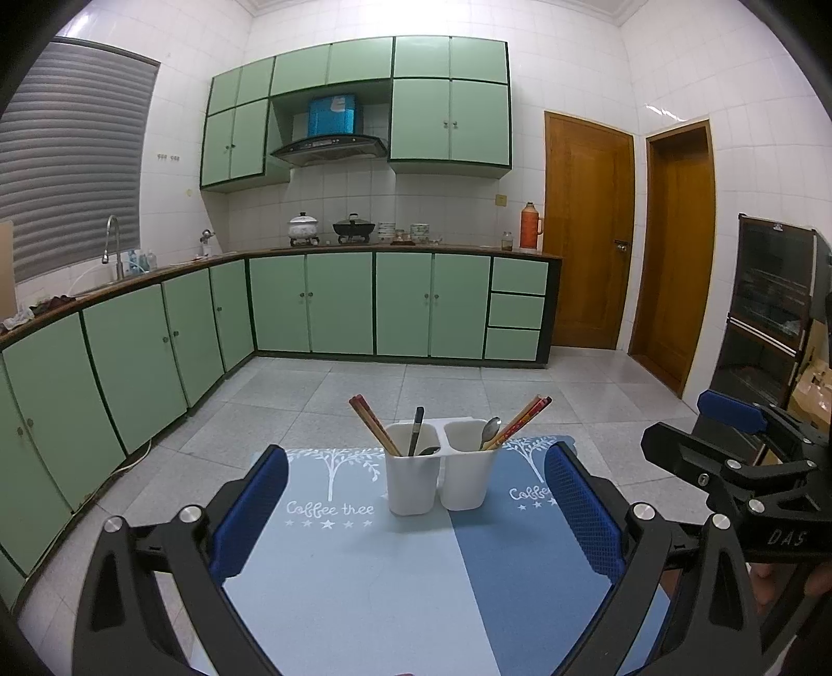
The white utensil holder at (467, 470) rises 12.0cm from the tabletop.
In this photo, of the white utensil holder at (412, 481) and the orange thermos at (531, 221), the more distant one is the orange thermos.
